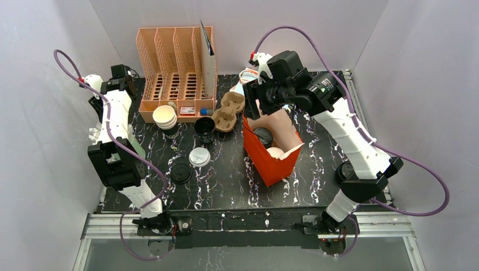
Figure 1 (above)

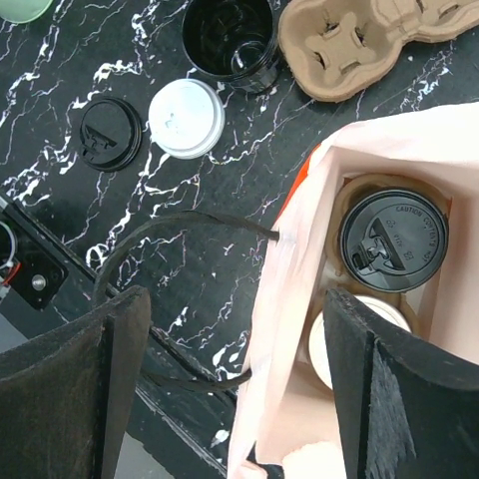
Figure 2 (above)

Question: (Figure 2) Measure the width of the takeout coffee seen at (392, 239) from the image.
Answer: 3.4 inches

